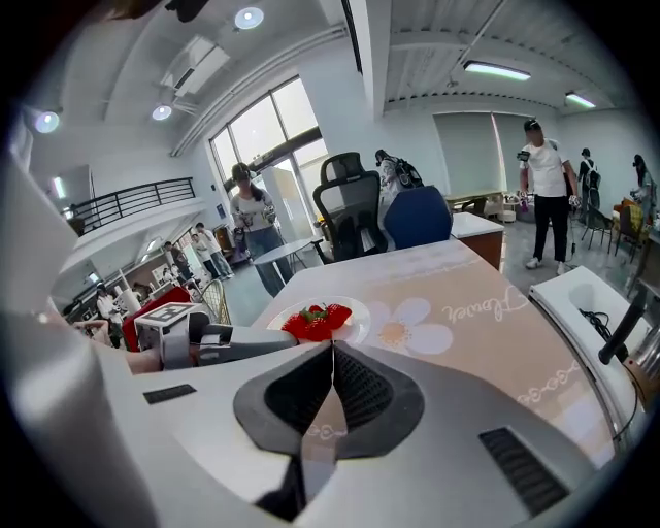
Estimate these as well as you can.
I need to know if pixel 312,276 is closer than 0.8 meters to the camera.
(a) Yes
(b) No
(a)
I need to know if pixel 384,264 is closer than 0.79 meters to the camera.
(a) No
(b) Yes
(b)
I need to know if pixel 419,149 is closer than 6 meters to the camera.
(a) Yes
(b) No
(a)
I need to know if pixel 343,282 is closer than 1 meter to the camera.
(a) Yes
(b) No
(a)
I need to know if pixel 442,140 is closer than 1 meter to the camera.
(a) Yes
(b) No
(b)
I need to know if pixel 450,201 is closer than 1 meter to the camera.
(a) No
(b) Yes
(a)
